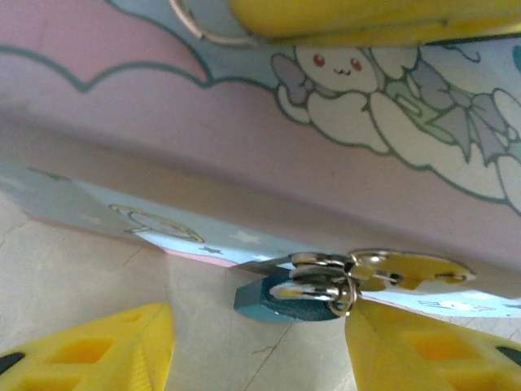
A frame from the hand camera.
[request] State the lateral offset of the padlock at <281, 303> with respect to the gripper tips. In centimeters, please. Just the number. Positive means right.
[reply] 0.6
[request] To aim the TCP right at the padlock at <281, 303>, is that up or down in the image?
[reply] up
